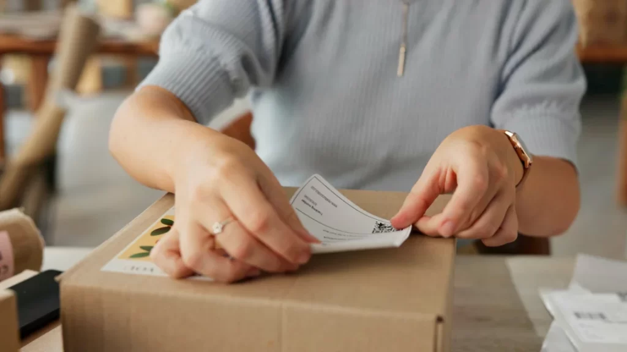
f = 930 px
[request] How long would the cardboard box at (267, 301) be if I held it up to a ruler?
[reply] 28.9 cm
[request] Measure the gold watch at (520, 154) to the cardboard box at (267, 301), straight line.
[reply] 32.4 cm
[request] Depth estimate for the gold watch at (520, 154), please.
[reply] 88.4 cm
